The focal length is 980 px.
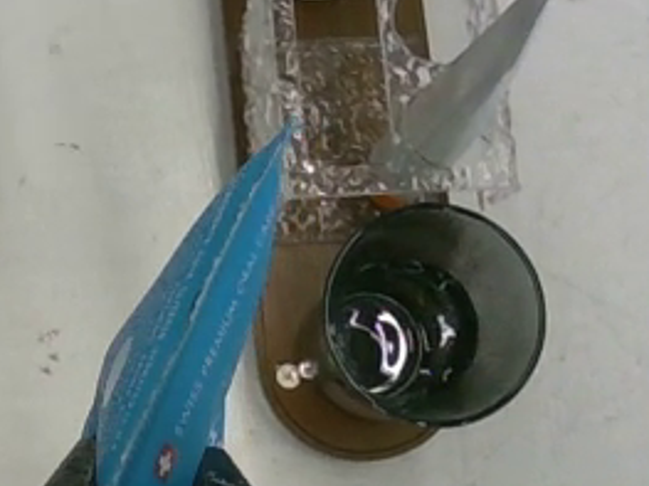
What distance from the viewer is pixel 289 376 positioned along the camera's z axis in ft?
1.490

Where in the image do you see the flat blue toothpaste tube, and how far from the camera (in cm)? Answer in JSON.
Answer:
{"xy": [186, 339], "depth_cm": 9.9}

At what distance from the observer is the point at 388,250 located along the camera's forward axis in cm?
39.5

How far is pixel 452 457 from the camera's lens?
489 millimetres

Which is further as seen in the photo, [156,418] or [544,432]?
[544,432]

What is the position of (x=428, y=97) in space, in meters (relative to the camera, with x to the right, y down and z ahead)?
(0.038, -0.055, 0.390)

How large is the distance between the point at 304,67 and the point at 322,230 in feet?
0.257

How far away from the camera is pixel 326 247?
1.542 ft

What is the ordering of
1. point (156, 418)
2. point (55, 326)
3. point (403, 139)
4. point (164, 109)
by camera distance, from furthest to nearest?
point (164, 109)
point (55, 326)
point (403, 139)
point (156, 418)

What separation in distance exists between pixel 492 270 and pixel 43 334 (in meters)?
0.217

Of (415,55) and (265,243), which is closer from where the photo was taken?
(265,243)

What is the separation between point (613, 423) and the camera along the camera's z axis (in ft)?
1.672

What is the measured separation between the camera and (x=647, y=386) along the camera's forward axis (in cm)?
51.8

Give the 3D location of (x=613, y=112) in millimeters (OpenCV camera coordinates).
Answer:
(149, -67, 549)

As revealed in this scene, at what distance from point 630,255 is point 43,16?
327 mm

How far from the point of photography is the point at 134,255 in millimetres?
480

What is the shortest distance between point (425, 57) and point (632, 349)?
0.660 feet

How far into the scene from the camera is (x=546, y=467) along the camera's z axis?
1.632ft
